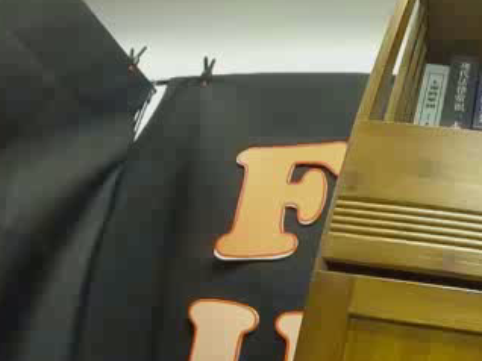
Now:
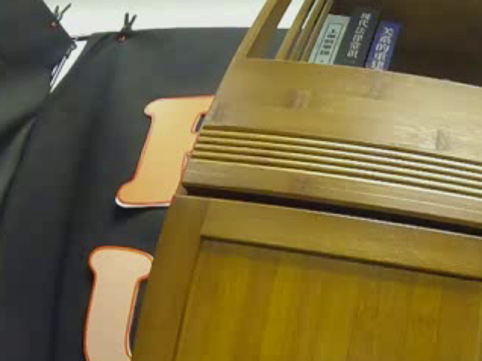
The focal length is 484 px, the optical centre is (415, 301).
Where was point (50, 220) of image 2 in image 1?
[144, 270]
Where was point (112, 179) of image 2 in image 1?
[209, 230]
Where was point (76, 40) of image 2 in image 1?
[156, 84]
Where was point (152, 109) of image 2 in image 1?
[244, 159]
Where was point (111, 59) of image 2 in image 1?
[195, 106]
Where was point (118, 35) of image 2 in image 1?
[199, 80]
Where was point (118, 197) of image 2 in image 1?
[217, 249]
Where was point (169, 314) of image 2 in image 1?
out of view
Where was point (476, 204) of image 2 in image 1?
out of view
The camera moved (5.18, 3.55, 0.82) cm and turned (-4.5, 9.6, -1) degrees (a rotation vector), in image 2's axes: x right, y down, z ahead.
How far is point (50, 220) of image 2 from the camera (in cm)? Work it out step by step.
In image 1: (144, 270)
Lens distortion: too large to triangulate
Estimated depth: about 82.6 cm
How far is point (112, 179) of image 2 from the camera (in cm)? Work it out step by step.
In image 1: (209, 230)
Lens distortion: too large to triangulate
Estimated depth: about 86.2 cm
